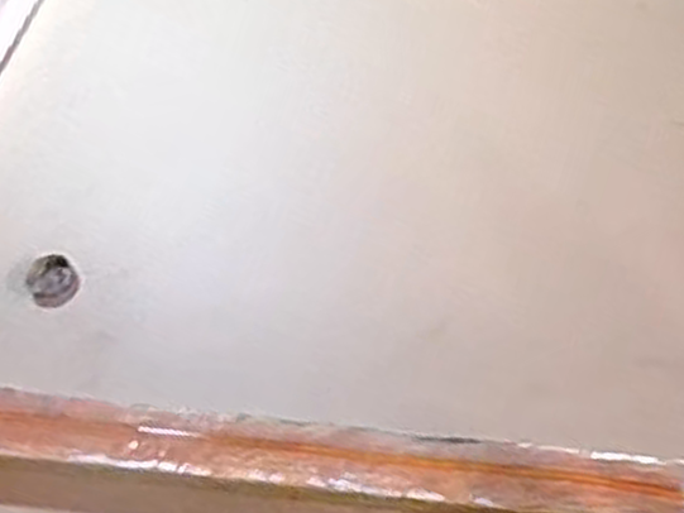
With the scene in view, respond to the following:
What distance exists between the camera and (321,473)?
557 mm

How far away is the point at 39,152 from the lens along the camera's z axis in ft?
2.436

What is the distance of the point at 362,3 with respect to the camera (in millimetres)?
812

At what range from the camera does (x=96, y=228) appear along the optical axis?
699 millimetres

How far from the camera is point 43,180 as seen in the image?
726mm

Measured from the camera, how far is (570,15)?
30.15 inches
